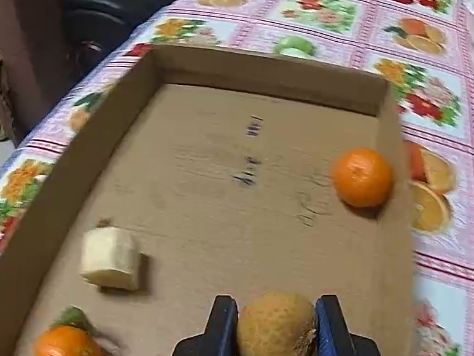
1. Is the cardboard box at <209, 150> farther from the camera or closer to it than the tan round fruit at <278, 326>?
farther
2. left or right: which way must the orange at <360, 173> shift to be centred horizontally in the frame?
left
3. The tan round fruit at <278, 326> stays put while the orange at <360, 173> is moved to it. Is that move closer to the camera or farther from the camera?
closer
